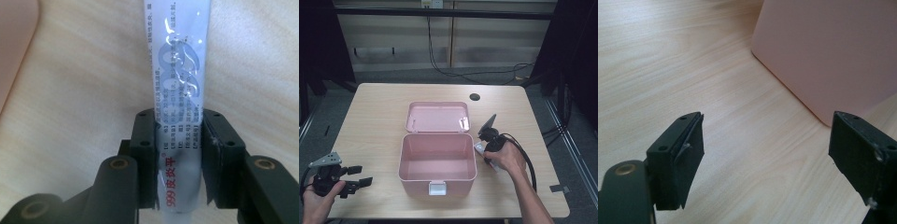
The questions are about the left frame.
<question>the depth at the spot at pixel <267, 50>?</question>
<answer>0.099 m</answer>
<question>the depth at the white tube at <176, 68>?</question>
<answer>0.075 m</answer>
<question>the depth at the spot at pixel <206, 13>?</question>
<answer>0.071 m</answer>
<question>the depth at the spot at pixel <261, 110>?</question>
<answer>0.107 m</answer>
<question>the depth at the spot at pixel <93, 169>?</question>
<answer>0.123 m</answer>
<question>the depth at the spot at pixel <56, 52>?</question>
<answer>0.108 m</answer>
